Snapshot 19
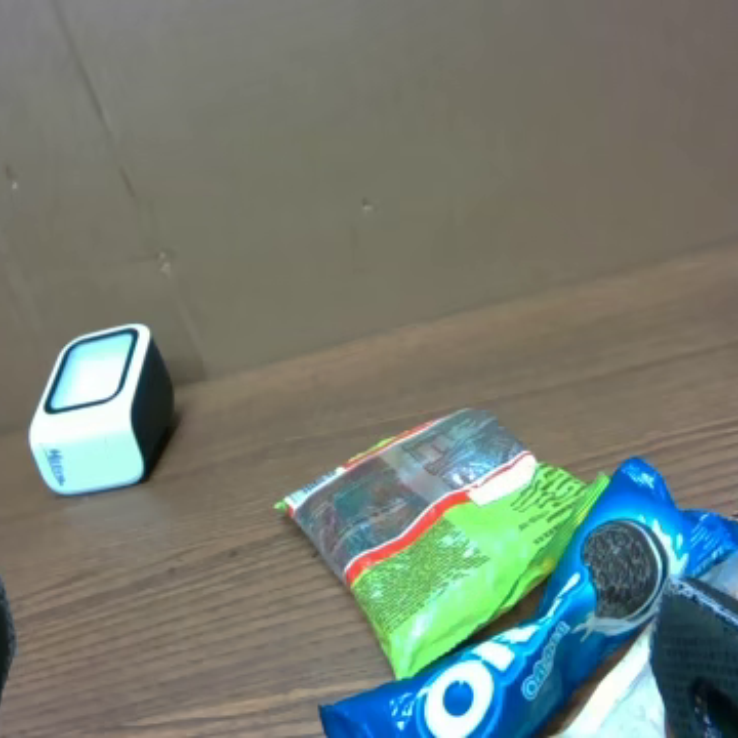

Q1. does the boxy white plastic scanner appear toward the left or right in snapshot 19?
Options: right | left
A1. left

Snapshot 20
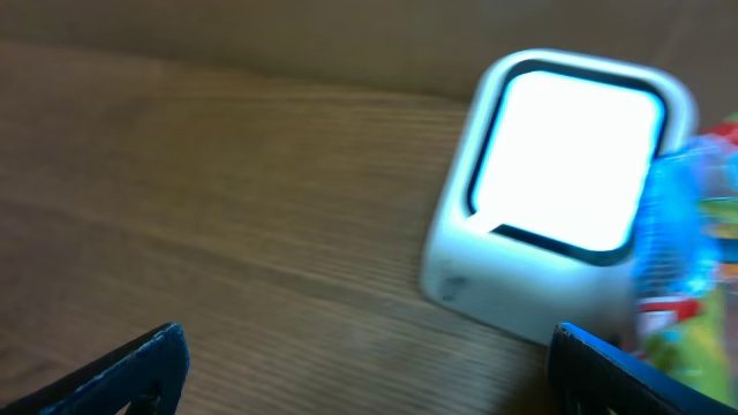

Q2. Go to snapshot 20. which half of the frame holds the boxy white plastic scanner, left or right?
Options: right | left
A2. right

